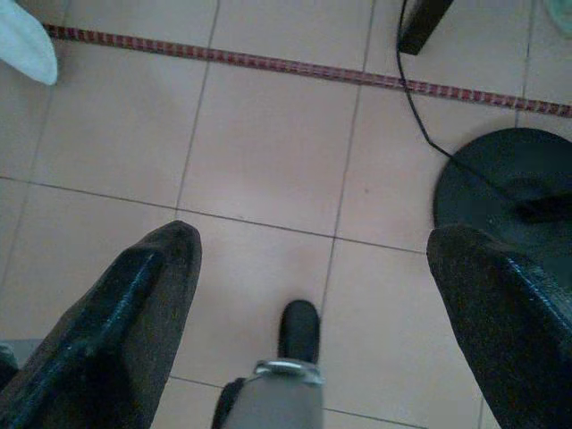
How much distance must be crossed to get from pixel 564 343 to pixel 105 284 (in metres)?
0.079

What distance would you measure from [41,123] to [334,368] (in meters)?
0.738

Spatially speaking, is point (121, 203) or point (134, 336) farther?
point (121, 203)

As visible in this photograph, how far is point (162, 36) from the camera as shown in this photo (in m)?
0.726

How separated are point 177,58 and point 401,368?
28.50 inches

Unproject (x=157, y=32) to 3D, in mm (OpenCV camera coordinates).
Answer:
(-258, -362, 727)

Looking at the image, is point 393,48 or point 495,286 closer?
point 495,286

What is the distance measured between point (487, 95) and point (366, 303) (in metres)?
0.450

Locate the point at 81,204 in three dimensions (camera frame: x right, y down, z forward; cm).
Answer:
(-39.3, -1.3, 69.5)

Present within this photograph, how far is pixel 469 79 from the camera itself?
2.276 feet

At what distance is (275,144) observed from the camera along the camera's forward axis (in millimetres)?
691

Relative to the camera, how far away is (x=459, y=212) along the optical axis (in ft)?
2.096

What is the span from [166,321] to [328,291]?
0.603 m

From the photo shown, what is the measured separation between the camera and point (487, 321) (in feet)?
0.242

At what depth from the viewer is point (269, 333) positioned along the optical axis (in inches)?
25.79

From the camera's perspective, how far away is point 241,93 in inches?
27.75

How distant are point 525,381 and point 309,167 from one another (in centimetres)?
63.0

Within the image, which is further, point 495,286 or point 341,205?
point 341,205

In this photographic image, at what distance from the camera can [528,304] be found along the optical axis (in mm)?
63

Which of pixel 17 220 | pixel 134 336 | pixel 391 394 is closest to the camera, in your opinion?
pixel 134 336

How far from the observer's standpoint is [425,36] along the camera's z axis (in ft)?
2.026

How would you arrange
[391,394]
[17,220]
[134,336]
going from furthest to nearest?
[17,220] → [391,394] → [134,336]

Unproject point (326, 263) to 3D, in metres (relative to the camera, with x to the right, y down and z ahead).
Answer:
(0.077, 0.097, 0.663)
